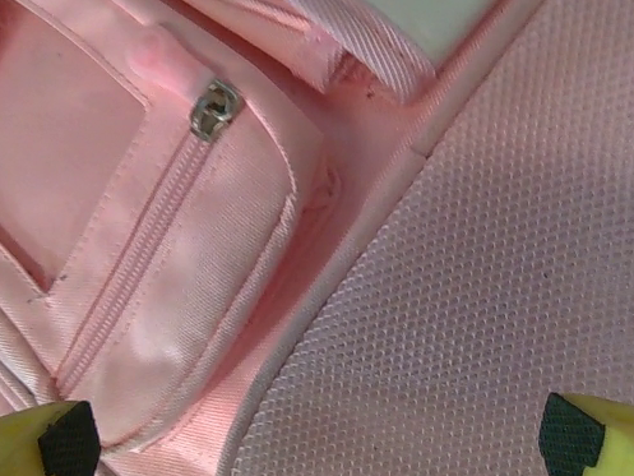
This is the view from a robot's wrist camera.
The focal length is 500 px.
Estimate how far from the lens pixel 184,135 is. Measure in cm. Round it. Number only. 12
From this vantage point, how far off is pixel 573,280, in cm? Round it. Number only. 10
What distance separates pixel 542,215 from the camera, in cm? Round it. Number only. 10
Pixel 184,135 to pixel 393,458, how far, in cm? Round it. Number only. 9
For pixel 393,458 and pixel 109,223, whose distance to the camera is larger? pixel 109,223
Range to pixel 243,329, in cm? Round it. Number only. 12
Please report the distance between the lens and pixel 463,189. Measure in cm. Round it. Number only. 10
